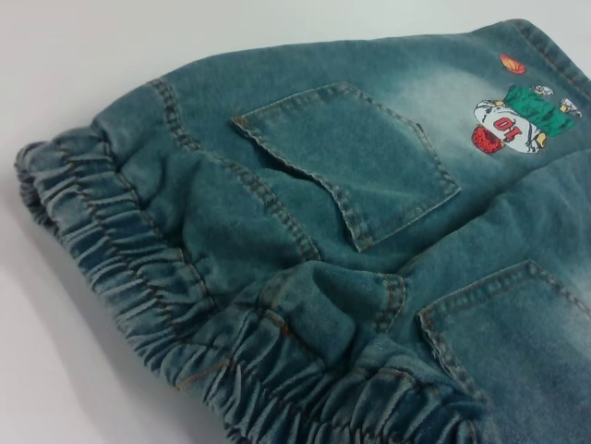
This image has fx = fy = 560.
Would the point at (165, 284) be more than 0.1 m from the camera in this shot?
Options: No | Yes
Yes
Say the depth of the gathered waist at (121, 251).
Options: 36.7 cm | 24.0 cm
24.0 cm
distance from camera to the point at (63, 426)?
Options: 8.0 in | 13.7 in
8.0 in
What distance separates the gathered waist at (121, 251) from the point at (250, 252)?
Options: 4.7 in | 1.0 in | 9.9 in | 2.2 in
2.2 in
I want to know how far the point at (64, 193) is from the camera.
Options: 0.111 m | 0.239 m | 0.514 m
0.239 m
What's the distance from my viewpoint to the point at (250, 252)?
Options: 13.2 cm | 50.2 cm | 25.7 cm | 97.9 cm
25.7 cm
